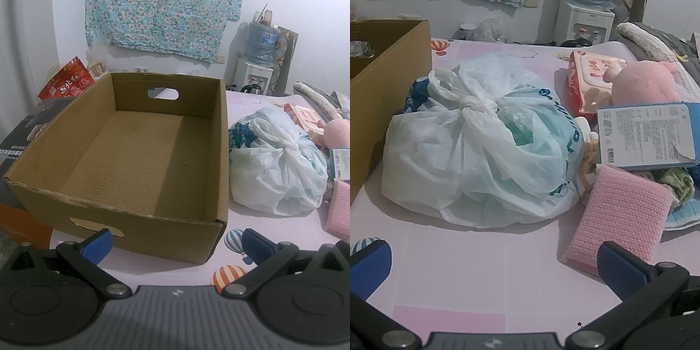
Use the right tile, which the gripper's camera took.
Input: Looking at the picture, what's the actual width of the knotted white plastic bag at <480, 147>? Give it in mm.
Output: The knotted white plastic bag at <480, 147>: about 212 mm.
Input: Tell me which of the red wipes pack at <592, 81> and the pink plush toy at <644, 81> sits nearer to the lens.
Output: The pink plush toy is the nearer one.
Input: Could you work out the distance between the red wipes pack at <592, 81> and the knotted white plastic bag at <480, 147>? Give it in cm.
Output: About 27.9 cm apart.
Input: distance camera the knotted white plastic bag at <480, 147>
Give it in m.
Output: It's roughly 0.284 m from the lens.
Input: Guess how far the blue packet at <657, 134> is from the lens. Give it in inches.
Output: Maybe 12.3 in.
